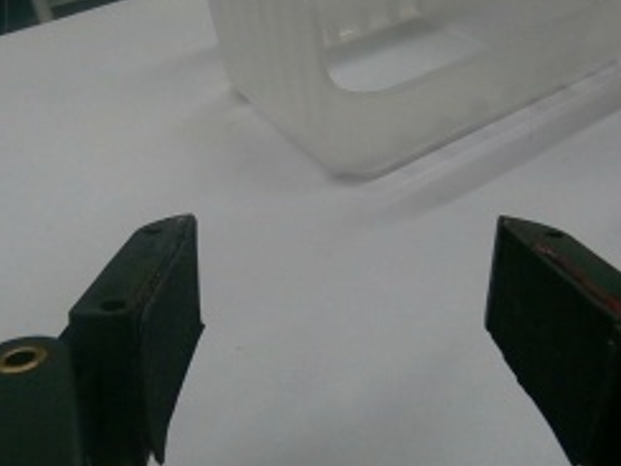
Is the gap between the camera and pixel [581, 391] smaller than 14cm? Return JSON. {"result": true}
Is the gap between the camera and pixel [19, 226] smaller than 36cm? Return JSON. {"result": true}
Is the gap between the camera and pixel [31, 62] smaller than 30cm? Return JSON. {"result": false}
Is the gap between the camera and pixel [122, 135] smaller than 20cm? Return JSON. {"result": false}
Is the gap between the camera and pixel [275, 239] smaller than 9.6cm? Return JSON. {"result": false}
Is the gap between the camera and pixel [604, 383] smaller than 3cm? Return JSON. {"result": false}
